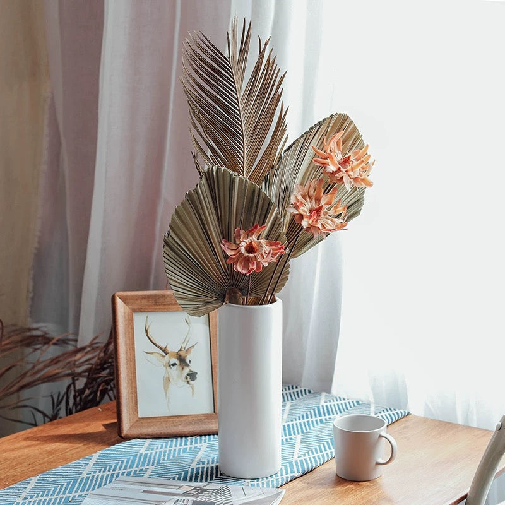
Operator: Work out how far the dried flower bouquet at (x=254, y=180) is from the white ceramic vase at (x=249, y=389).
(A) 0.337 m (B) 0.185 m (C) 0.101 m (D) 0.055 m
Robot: (A)
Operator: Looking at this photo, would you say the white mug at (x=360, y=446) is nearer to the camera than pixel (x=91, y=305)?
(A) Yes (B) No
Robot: (A)
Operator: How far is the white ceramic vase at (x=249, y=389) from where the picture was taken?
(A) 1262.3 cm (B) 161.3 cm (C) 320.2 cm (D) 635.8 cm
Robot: (B)
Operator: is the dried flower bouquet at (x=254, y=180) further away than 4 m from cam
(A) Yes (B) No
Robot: (B)
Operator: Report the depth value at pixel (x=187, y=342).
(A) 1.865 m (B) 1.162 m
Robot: (A)
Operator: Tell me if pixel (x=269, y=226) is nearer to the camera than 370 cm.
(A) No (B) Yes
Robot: (B)
